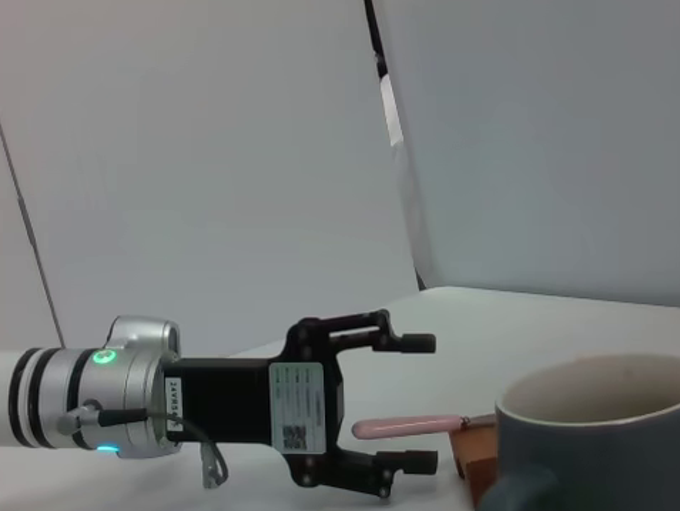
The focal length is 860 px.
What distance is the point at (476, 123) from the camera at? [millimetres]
907

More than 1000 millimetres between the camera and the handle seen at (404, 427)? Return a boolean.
false

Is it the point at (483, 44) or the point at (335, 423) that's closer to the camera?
point at (335, 423)

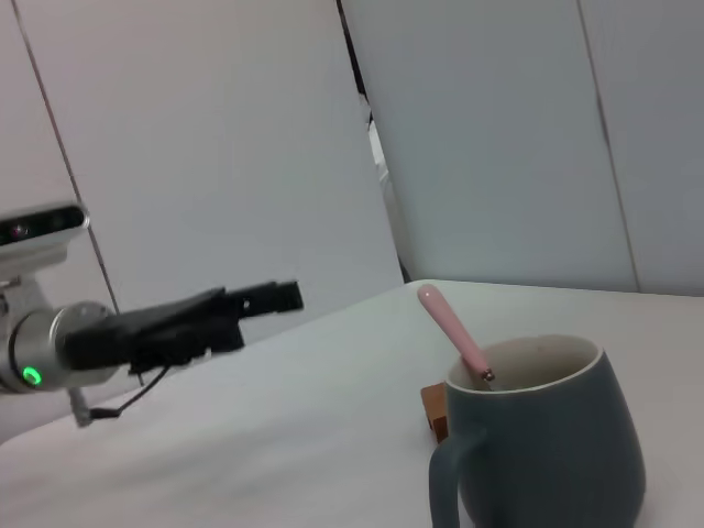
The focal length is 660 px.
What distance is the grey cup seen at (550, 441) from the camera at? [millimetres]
292

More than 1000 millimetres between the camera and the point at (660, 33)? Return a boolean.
false

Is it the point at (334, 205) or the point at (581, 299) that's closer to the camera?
point at (581, 299)

